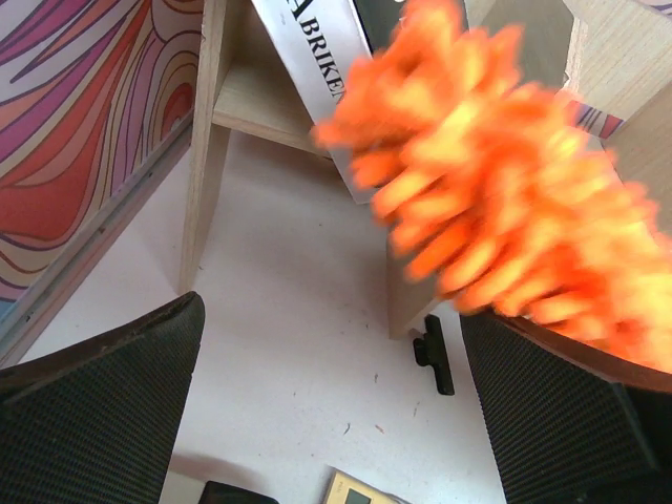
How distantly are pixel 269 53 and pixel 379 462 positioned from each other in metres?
0.39

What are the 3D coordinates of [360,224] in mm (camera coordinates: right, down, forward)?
(35, -39, 595)

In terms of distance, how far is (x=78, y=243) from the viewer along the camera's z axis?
48.8cm

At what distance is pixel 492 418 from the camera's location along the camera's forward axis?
4.65 inches

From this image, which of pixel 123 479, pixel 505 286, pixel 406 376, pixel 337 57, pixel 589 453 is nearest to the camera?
pixel 589 453

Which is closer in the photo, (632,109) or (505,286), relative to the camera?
(505,286)

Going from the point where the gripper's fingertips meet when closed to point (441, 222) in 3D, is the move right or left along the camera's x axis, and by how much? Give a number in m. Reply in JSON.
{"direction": "right", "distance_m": 0.033}

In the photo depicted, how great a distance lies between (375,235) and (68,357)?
20.46 inches

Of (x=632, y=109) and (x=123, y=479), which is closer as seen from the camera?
(x=123, y=479)

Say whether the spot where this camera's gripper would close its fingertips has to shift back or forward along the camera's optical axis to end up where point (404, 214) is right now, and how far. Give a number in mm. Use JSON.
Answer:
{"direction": "back", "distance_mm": 20}

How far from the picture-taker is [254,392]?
41.0 cm

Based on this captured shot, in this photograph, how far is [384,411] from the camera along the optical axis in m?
0.45

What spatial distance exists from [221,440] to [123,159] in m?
0.37

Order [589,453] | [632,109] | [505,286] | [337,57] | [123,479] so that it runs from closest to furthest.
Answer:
[589,453], [123,479], [505,286], [337,57], [632,109]

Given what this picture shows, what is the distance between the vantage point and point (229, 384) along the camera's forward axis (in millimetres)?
406

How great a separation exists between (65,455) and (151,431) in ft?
0.12

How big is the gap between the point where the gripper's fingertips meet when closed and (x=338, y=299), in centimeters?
36.0

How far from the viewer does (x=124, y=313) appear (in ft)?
1.35

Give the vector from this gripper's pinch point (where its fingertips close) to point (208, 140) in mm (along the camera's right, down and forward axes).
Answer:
(-83, -92, 123)

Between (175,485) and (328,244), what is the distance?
32.8 cm

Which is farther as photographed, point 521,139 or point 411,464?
point 411,464

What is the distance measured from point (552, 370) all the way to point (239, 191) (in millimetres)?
511

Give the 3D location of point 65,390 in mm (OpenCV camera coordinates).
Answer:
(-49, 25, 74)

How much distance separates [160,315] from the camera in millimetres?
117

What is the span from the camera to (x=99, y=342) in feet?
0.32

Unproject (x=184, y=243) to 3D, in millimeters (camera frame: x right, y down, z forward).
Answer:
(-135, -8, 367)

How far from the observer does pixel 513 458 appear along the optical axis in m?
0.10
